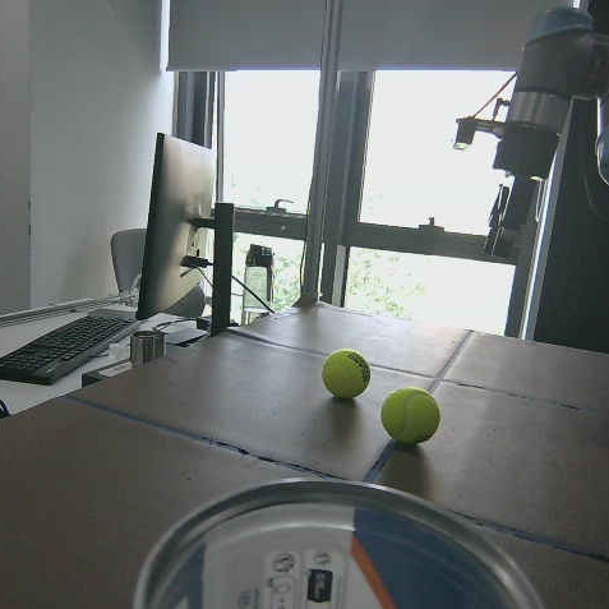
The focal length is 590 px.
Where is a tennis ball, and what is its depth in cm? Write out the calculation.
Pixel: (410, 414)
Endpoints: (381, 415), (439, 415)
Apparent size = 439 - 381 = 58 px
Actual size ~ 6.7 cm
Distance = focal length * actual size / apparent size = 590 * 6.7 / 58 = 68.2 cm
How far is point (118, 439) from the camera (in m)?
0.647
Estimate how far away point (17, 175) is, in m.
2.230
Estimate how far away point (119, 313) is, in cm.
156.9
